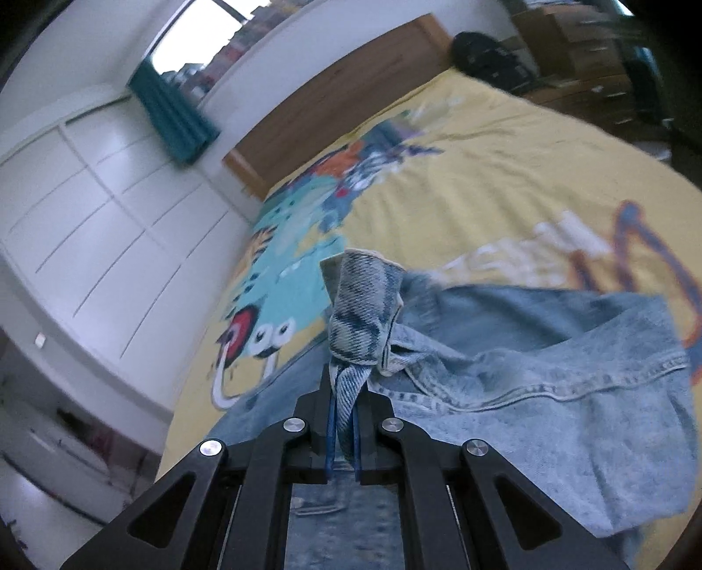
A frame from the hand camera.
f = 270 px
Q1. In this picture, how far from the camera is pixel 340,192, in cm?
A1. ~93.4 cm

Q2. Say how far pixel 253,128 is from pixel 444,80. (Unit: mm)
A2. ~1120 mm

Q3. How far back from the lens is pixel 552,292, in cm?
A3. ~23.5 cm

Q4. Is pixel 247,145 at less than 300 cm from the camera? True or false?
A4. True

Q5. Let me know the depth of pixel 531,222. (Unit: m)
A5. ~0.316 m

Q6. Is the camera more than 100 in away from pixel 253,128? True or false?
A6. False

